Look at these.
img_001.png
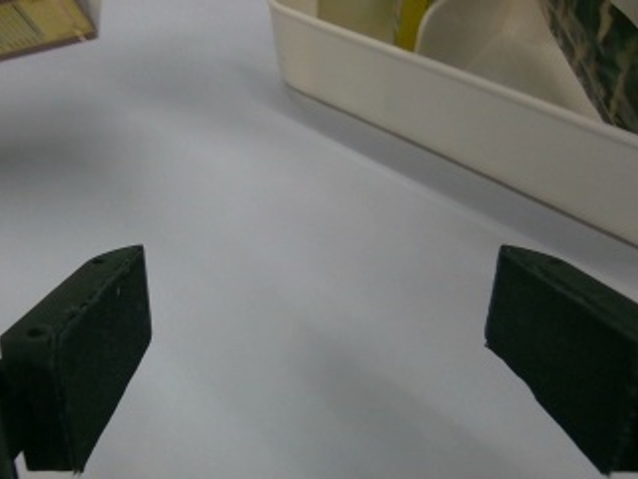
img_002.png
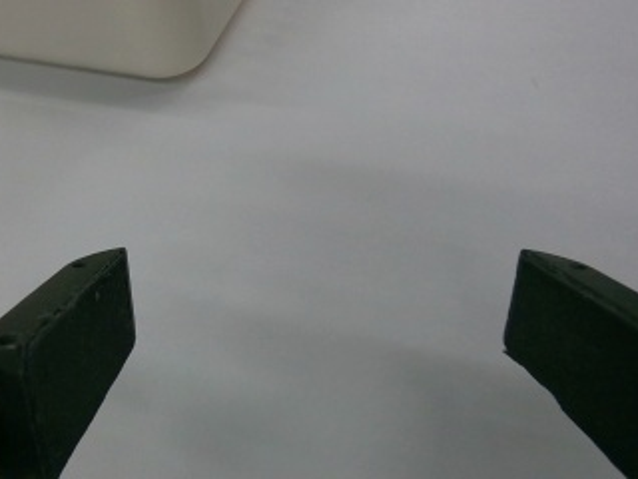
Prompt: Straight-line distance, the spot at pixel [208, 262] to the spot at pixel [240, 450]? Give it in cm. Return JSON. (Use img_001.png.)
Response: {"value_cm": 7.2}

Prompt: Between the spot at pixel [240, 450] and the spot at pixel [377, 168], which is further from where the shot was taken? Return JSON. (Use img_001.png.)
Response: {"value": "spot at pixel [377, 168]"}

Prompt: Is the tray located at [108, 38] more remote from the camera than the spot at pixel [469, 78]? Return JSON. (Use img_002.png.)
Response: {"value": false}

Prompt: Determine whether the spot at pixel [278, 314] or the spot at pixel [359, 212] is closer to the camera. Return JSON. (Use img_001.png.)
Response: {"value": "spot at pixel [278, 314]"}

